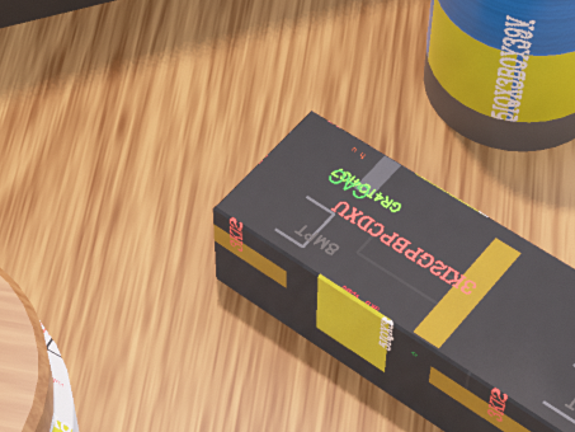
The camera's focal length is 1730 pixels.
Depth estimate for the spot at [380, 27], please.
Approximately 23.1 inches
From where this photo was taken, how far away is the spot at [565, 71]?
Approximately 20.7 inches
From where this photo was taken, how far away is the spot at [292, 108]?
Approximately 22.3 inches
Tell me the distance from the viewpoint to the spot at [475, 292].
Approximately 18.9 inches
From the camera, how far is the spot at [458, 256]?
Approximately 19.2 inches
